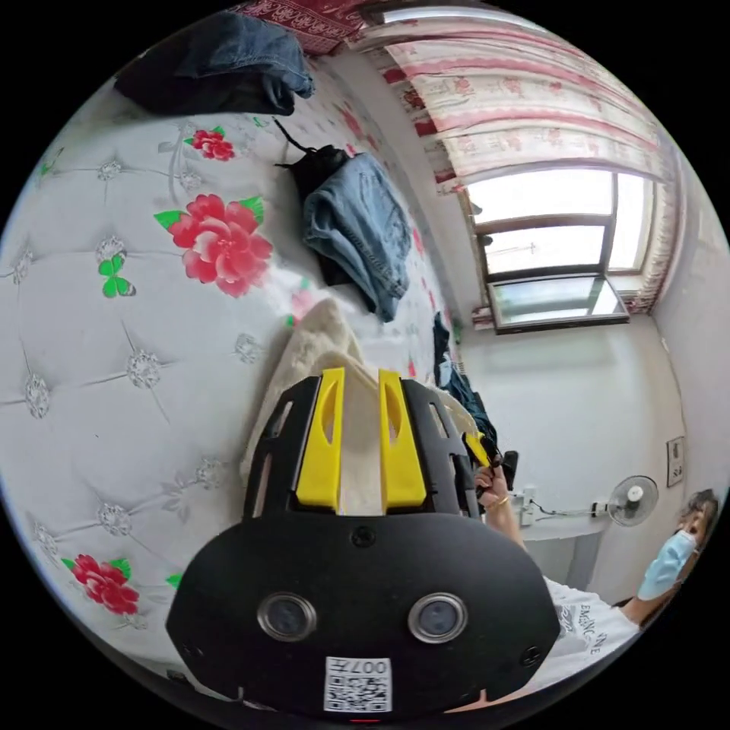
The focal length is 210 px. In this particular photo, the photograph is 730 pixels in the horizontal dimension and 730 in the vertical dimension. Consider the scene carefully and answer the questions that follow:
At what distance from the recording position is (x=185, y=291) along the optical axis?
0.165m

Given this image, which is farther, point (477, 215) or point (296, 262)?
point (477, 215)

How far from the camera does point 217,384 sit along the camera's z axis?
0.195 metres

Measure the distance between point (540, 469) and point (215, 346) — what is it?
219.0 cm

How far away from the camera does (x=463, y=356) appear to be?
226.8 centimetres

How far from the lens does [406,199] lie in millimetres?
1180

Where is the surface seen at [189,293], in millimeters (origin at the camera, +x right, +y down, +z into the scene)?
(-189, -81, 169)

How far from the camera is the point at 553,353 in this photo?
165.4 cm

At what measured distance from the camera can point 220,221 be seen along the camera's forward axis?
194 mm

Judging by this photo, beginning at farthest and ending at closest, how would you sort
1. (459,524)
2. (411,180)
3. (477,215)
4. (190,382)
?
1. (477,215)
2. (411,180)
3. (190,382)
4. (459,524)

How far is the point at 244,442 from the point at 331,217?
0.351 metres

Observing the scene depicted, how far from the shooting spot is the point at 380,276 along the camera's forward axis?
0.438 m

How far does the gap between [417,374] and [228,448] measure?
2.283 feet

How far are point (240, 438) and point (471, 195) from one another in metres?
2.131

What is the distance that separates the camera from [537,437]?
1487mm

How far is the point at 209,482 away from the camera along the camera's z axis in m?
0.166

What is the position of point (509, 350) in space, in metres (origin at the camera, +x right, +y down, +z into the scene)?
(1.474, -0.210, 1.966)

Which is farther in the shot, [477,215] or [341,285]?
[477,215]

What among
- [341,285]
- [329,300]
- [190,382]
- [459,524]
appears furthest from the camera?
[341,285]

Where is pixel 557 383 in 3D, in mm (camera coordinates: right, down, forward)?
(1780, 128, 1544)

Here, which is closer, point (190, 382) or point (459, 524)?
point (459, 524)

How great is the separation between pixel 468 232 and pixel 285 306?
5.705ft

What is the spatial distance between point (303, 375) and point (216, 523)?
0.655ft
